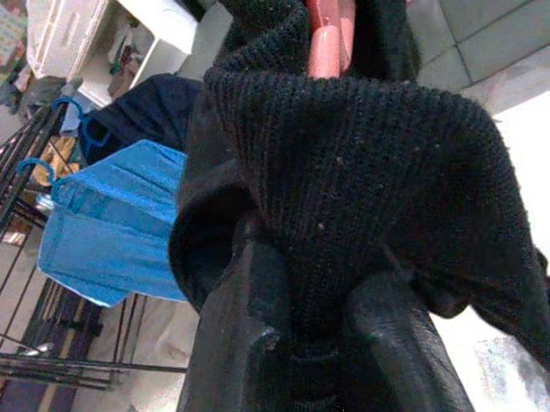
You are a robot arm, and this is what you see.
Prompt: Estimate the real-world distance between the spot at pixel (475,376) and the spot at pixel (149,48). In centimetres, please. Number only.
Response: 131

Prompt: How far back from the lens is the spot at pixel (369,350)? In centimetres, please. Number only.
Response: 6

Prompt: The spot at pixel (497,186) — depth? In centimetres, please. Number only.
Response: 6

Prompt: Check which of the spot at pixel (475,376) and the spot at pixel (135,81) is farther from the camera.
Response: spot at pixel (135,81)

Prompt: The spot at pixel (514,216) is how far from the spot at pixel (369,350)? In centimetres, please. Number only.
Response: 4

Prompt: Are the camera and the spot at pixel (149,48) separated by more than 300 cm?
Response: no

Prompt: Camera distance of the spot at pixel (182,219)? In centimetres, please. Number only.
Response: 10

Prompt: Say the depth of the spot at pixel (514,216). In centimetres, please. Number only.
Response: 7

